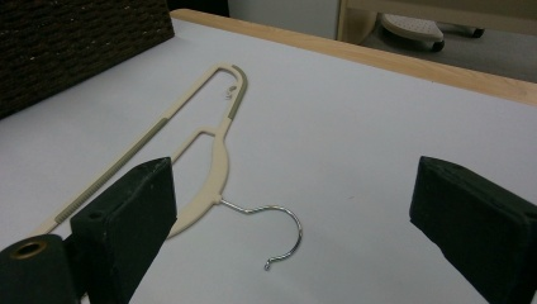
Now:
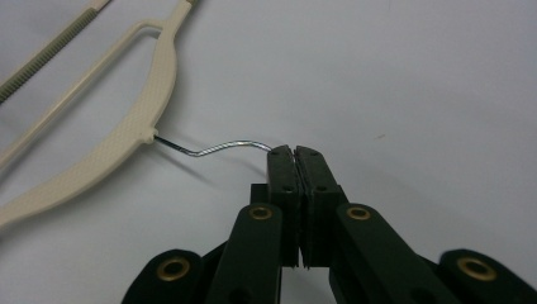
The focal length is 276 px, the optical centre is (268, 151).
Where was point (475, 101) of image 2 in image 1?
[407, 178]
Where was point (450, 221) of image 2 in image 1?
[393, 246]
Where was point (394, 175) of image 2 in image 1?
[359, 220]
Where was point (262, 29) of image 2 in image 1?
[277, 133]
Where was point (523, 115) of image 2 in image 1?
hidden
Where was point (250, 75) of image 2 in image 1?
[270, 161]
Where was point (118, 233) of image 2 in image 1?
[190, 254]
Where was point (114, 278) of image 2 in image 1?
[189, 280]
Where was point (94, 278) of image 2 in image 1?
[176, 280]
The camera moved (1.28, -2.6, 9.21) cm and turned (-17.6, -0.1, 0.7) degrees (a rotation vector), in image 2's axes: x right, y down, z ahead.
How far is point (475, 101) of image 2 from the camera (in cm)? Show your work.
Same point in image 1: (407, 178)
Lens distortion: small
Without the rotation = (407, 178) rotated by (17.6, 0.1, -0.7) degrees = (410, 90)
Disparity in x = 410 - 475 = -65 px
Pixels from centre = 410 - 268 = 142 px
Depth = (focal length * move right - pixels from centre * move ahead) / disparity = (276 * 1.28 - 142 * 9.21) / (-65) = (353.28 - 1307.82) / (-65) = -954.54 / (-65) = 14.7 cm
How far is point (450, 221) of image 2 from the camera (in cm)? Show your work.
Same point in image 1: (393, 246)
Lens distortion: small
Without the rotation = (393, 246) rotated by (17.6, 0.1, -0.7) degrees = (387, 156)
Disparity in y = 156 - 221 = -65 px
Pixels from centre = 156 - 151 = 5 px
Depth = (focal length * move down - pixels from centre * move ahead) / disparity = (276 * (-2.6) - 5 * 9.21) / (-65) = (-717.6 - 46.05) / (-65) = -763.65 / (-65) = 11.7 cm
